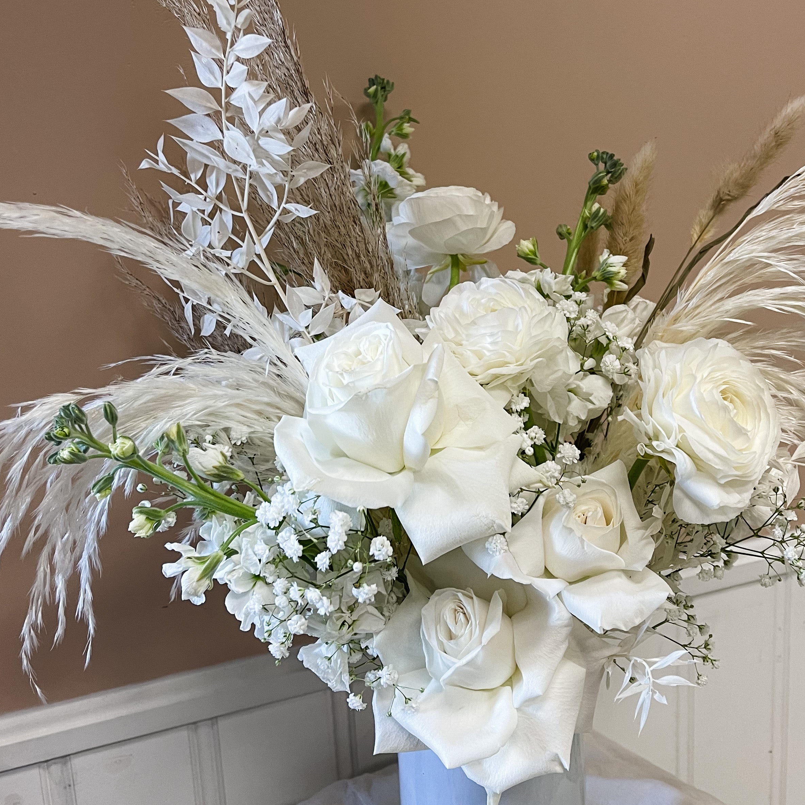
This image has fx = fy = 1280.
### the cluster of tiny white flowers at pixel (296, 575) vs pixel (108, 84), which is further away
That's pixel (108, 84).

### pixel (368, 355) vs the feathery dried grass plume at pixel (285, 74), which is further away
That's the feathery dried grass plume at pixel (285, 74).

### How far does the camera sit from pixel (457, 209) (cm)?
It's 75.5 centimeters away.

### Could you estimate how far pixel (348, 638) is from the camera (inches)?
Depth: 26.4 inches.

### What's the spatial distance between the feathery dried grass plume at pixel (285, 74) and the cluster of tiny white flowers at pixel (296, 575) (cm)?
~28.7 centimeters

